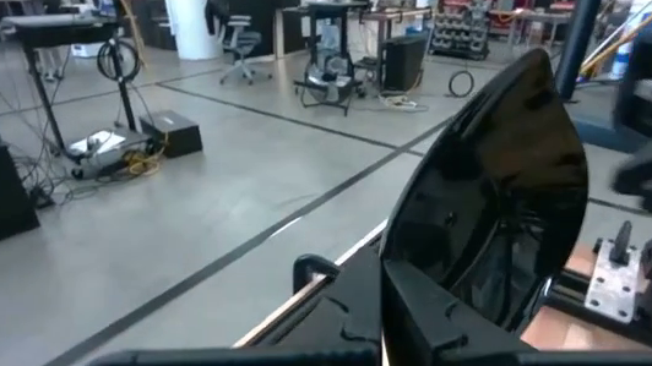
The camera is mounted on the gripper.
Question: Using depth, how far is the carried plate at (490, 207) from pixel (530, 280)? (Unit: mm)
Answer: Just about 39 millimeters.

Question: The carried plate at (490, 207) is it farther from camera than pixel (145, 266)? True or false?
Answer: false

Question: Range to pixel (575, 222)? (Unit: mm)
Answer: It's roughly 139 millimeters from the lens.

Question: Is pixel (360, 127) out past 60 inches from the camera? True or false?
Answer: true

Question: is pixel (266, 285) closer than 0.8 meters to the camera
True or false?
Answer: false

